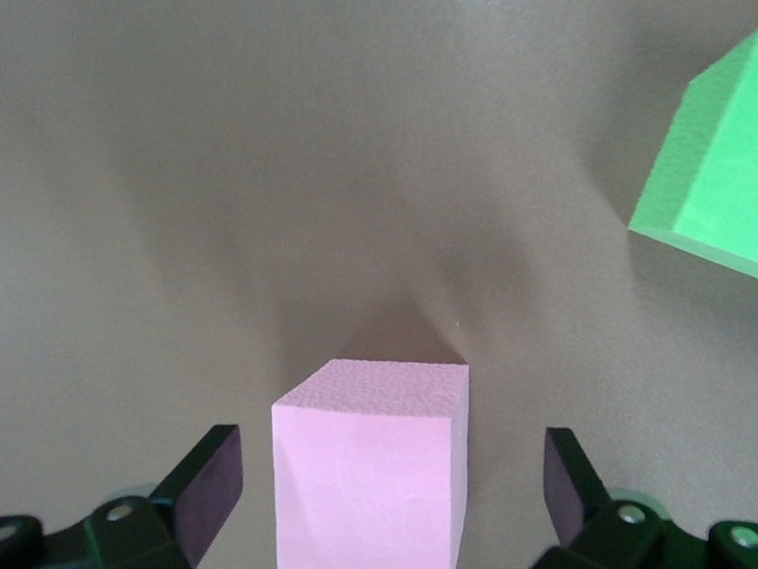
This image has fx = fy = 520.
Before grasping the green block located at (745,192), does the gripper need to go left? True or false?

false

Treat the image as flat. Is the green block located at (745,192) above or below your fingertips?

above

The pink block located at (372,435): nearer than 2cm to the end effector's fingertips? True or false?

true

